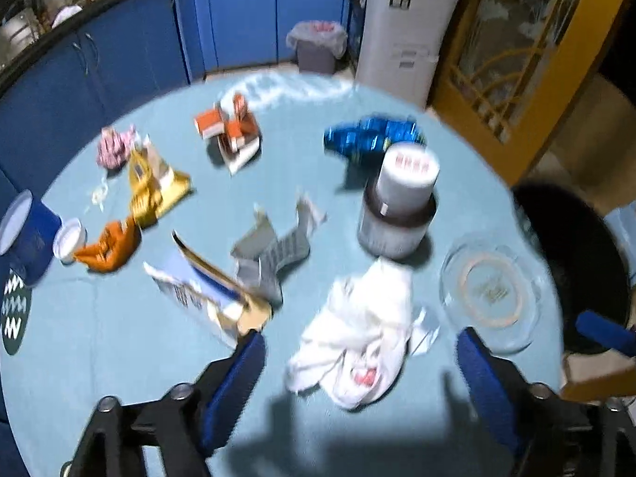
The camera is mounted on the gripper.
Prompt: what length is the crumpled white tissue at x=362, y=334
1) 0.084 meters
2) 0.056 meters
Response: 1

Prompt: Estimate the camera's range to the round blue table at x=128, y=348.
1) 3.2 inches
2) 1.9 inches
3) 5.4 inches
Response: 3

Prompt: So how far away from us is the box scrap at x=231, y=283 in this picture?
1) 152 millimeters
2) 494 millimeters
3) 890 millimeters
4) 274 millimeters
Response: 1

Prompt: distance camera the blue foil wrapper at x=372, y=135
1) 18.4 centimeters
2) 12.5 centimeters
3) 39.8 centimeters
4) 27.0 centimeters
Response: 1

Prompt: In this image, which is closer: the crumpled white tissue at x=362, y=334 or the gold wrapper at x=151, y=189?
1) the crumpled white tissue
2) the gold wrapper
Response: 1

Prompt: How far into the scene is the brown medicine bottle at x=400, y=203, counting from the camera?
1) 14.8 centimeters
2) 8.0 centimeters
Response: 1

